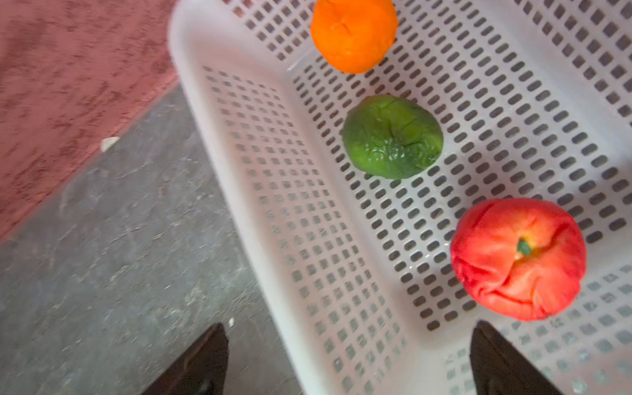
[request] How much depth separates the spot at x=427, y=84 from the spot at x=152, y=302? Measure in meters.
[reply] 0.140
[request] What's nearer the camera in this picture, the spot at x=566, y=260 or the spot at x=90, y=24?
[reply] spot at x=566, y=260
[request] Which of the spot at x=308, y=7 and the spot at x=118, y=200 is at the front, depth-wise?
[reply] spot at x=308, y=7
[request] Estimate how far from the lens the spot at x=76, y=373 is. Measure in meters.
[reply] 0.426
[request] The spot at x=152, y=302 from the spot at x=566, y=260, distance? Measure in meters.
[reply] 0.406
